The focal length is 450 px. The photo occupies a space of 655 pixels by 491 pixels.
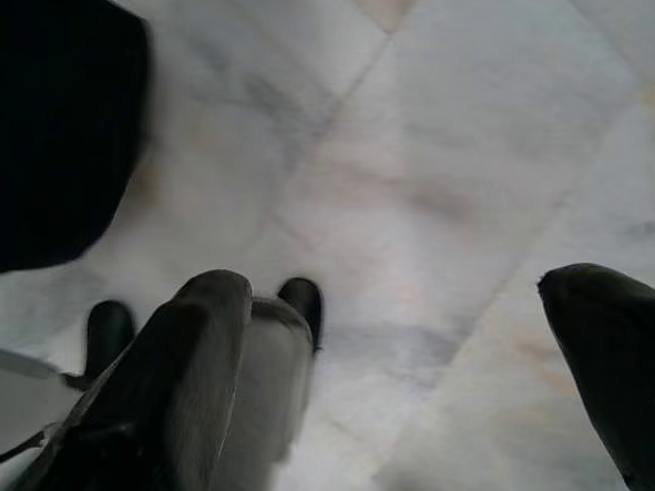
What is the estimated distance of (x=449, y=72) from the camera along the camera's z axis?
0.620 metres

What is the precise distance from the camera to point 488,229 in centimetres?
63.5

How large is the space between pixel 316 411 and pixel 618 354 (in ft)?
2.006

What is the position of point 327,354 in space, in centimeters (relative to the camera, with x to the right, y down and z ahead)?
(0.0, 15.4, 63.7)

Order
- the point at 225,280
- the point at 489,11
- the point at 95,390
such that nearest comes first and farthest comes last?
the point at 95,390
the point at 225,280
the point at 489,11

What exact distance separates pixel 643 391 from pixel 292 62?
62.2 cm

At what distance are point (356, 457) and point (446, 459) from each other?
131mm

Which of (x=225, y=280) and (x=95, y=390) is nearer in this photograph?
(x=95, y=390)

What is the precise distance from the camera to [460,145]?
24.65 inches

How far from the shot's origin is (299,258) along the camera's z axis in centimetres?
63.1

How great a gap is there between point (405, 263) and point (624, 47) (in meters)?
0.433

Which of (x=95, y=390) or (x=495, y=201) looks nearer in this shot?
(x=95, y=390)

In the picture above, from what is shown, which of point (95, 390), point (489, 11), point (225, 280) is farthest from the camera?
point (489, 11)

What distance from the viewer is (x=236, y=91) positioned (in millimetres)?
619

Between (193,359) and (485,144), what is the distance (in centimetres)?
63.2

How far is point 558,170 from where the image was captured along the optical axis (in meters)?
0.630

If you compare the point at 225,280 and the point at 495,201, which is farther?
the point at 495,201

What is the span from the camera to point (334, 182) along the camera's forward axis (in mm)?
629

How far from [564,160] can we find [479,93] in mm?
155

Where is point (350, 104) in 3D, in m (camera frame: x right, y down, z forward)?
(0.033, -0.197, 0.623)

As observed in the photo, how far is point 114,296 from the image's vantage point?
63.6cm

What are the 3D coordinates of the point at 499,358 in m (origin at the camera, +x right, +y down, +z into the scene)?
(0.247, 0.162, 0.641)

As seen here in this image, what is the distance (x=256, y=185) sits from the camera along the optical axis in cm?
62.7
